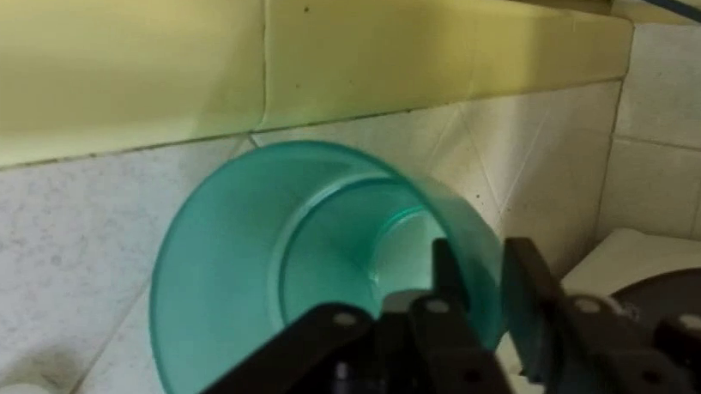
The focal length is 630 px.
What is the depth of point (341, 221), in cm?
21.8
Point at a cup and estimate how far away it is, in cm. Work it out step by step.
Location: (212, 271)
Edges: (151, 290), (488, 226)
Size in the image = sqrt((488 - 151)^2 + (290 - 226)^2) = 343 px
Actual size ≈ 10.2 cm
Distance from the camera = focal length * actual size / size in the image = 630 * 10.2 / 343 = 18.7 cm
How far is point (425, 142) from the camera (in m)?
0.300
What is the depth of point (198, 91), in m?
0.178
